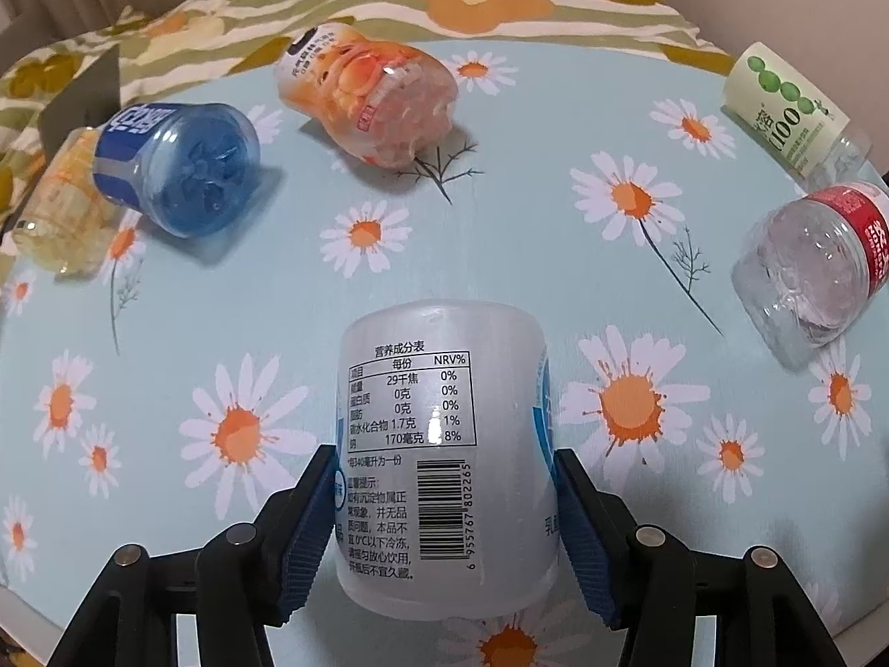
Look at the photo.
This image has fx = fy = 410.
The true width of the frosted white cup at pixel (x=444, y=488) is 5.2 cm.
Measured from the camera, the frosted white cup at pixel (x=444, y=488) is 8.4 cm away.
